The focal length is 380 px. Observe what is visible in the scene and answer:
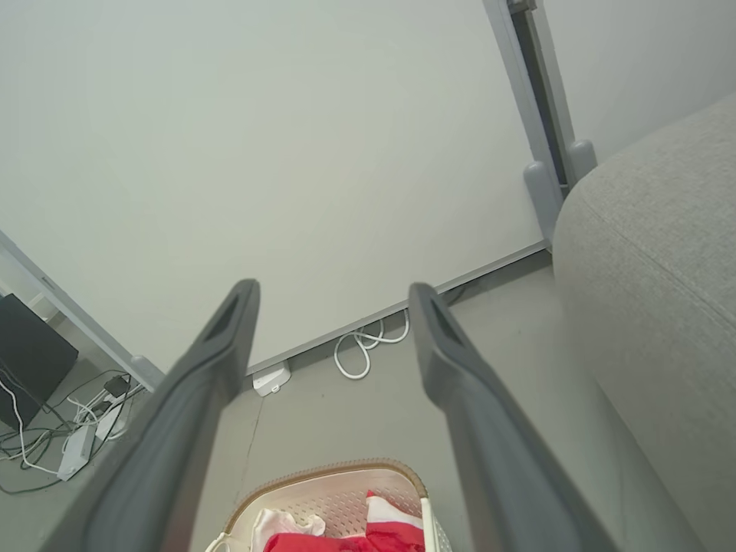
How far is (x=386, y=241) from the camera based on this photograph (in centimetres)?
75.2

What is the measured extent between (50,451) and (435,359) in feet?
5.599

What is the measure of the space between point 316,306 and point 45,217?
1.871ft

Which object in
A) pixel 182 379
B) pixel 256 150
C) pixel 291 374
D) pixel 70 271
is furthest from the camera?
pixel 291 374

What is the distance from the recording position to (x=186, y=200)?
0.678m

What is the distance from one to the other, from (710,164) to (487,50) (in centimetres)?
39.6

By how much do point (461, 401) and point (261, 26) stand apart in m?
0.643

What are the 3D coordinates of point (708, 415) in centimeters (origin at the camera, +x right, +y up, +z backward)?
(20.9, -8.6, -23.7)

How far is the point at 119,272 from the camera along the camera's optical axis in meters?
0.749

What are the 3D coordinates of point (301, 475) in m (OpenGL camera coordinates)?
(-0.090, -0.271, -0.503)

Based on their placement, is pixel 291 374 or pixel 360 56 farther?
pixel 291 374

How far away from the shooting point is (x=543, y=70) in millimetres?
609

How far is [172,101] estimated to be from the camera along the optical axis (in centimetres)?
58.7

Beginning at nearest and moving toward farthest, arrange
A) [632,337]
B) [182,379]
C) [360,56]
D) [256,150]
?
[182,379], [632,337], [360,56], [256,150]

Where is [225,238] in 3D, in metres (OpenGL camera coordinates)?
(-0.282, 0.076, -0.723)

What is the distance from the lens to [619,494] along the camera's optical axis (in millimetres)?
471

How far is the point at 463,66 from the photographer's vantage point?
597 mm

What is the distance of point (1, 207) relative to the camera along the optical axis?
0.655 m

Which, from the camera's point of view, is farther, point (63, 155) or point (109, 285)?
point (109, 285)

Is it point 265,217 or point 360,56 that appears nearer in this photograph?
point 360,56

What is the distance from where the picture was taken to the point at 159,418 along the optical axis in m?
0.063

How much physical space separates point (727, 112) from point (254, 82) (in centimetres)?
58.5

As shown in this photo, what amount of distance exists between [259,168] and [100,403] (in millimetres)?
1161
